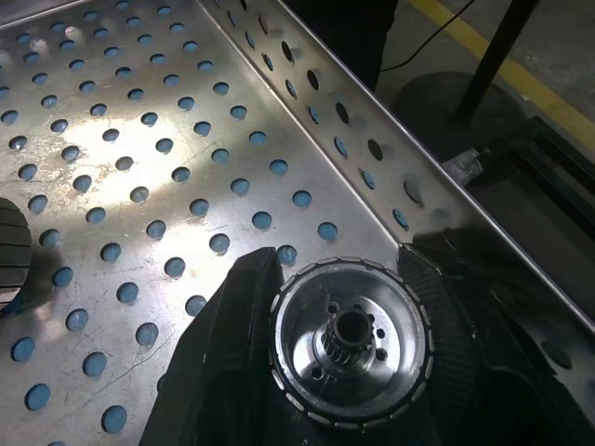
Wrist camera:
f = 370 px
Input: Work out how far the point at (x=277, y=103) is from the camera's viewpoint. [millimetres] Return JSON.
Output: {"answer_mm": 161}
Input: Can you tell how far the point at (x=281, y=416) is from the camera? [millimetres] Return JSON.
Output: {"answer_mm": 81}
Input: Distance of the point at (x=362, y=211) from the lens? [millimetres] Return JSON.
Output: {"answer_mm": 134}
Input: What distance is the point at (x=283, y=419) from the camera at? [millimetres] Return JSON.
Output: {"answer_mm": 81}
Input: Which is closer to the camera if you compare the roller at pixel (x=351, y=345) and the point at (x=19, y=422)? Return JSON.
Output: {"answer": "roller at pixel (x=351, y=345)"}
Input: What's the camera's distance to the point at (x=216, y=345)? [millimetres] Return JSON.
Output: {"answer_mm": 66}
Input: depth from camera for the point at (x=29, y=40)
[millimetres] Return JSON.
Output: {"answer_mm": 179}
